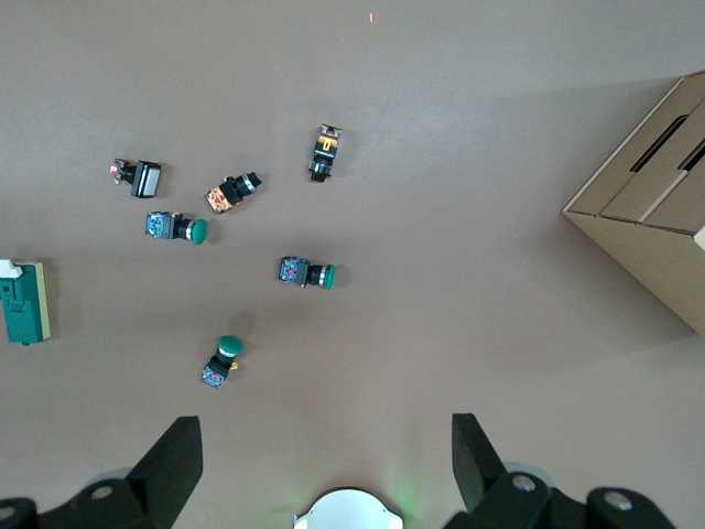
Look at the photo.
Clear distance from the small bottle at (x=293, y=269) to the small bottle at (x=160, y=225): 11.3 cm
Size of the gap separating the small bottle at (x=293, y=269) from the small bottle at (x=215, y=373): 12.0 cm
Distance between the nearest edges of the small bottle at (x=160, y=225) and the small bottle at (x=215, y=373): 14.5 cm
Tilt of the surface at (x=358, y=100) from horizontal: 0°
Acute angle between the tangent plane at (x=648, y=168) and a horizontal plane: 89°
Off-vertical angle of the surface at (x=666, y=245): 0°
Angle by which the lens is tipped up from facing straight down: 12°
